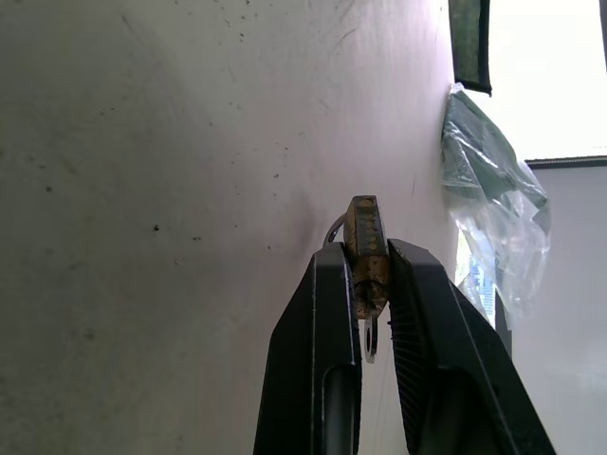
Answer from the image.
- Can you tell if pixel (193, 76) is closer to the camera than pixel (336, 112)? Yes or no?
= yes
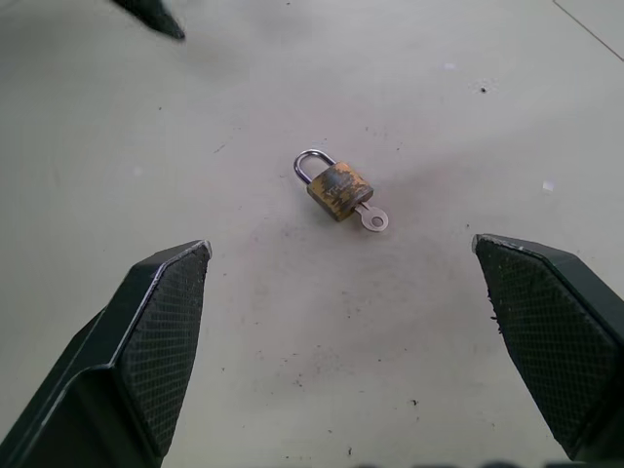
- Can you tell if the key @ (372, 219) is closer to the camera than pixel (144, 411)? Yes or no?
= no
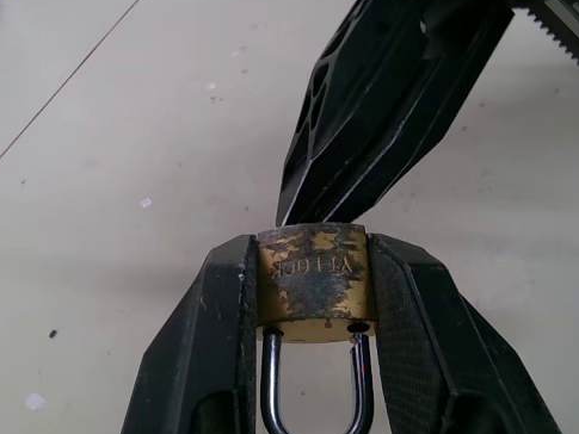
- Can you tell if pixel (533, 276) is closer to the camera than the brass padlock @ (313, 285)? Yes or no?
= no
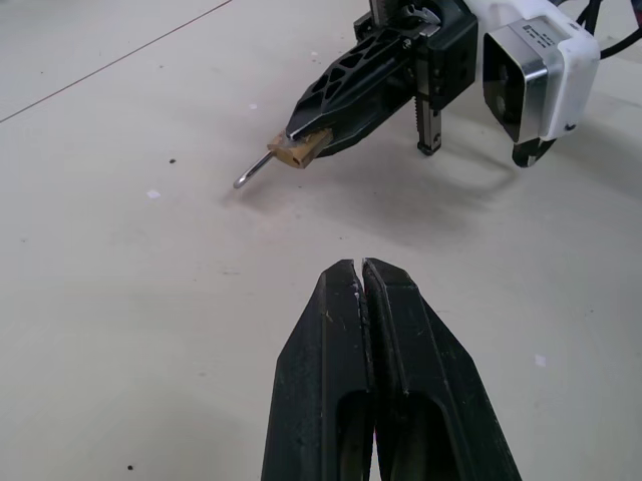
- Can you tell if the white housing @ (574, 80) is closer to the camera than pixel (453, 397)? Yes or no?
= no
